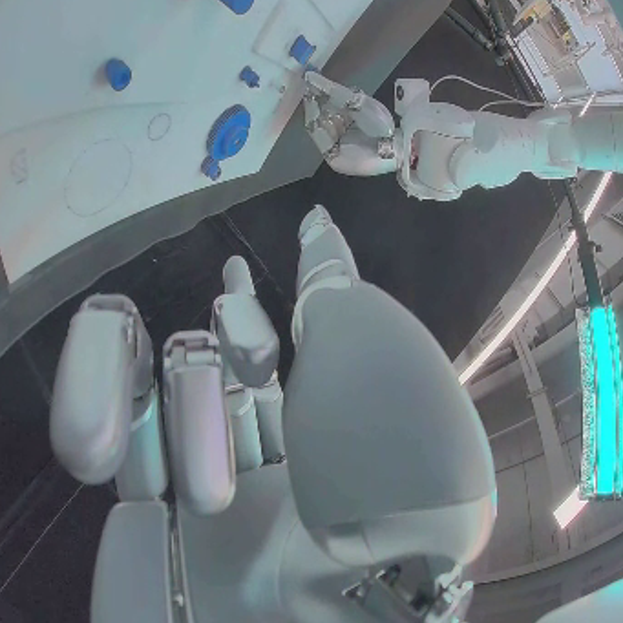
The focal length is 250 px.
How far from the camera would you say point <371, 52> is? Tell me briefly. In this image, the depth of point <371, 52> is roughly 379mm.
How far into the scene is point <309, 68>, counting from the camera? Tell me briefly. The camera sees point <309, 68> at a depth of 277mm.
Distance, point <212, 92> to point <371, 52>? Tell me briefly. Between point <212, 92> and point <371, 52>, the distance is 376mm.
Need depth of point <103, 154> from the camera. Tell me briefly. Point <103, 154> sits 132mm from the camera.
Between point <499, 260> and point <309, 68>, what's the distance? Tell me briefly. Point <499, 260> and point <309, 68> are 1231mm apart.
